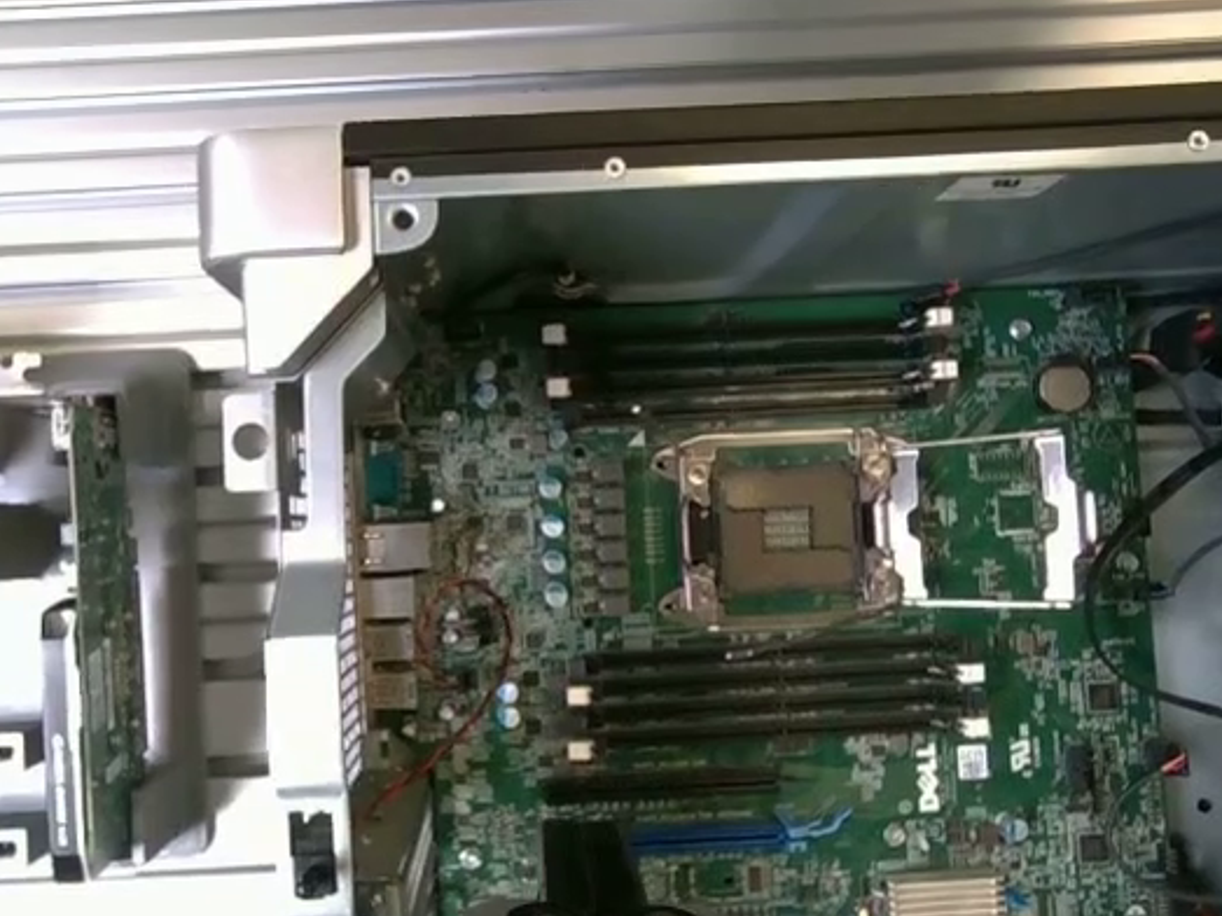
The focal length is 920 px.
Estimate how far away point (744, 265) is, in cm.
32.8
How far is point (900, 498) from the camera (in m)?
0.354
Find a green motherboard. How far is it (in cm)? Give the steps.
Location: (807, 664)
Opposite edges: (412, 690), (1091, 656)
Size in pixels = sqrt((1091 - 412)^2 + (690 - 656)^2) = 680 px
Real size ≈ 26.9 cm
Distance from the camera = focal length * real size / size in pixels = 920 * 26.9 / 680 = 36.4 cm
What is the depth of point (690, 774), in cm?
35.8
